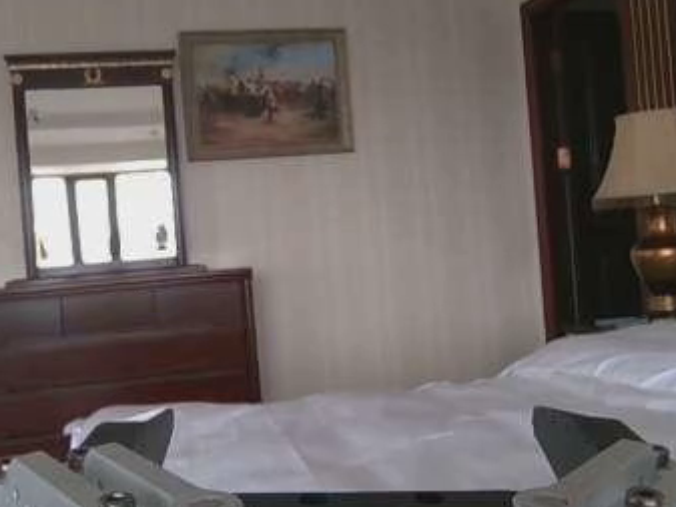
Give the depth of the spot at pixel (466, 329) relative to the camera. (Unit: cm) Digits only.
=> 401.1
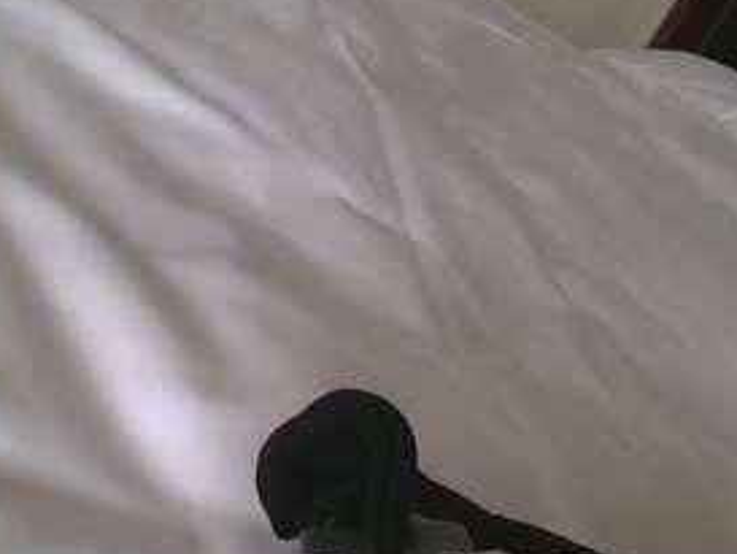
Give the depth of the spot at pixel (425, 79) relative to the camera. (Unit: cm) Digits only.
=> 69.2
